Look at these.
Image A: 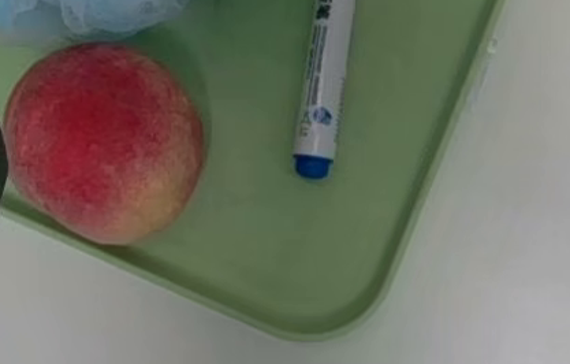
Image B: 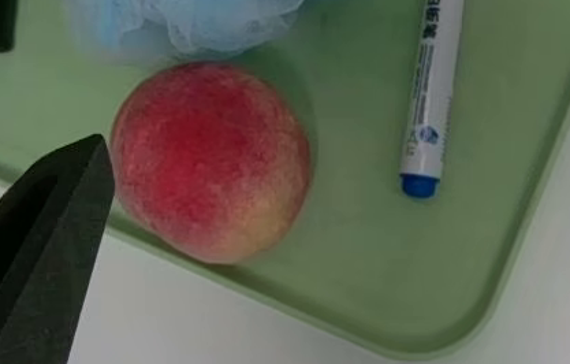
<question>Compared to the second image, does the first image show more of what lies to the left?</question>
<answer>no</answer>
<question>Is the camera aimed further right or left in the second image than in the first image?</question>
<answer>left</answer>
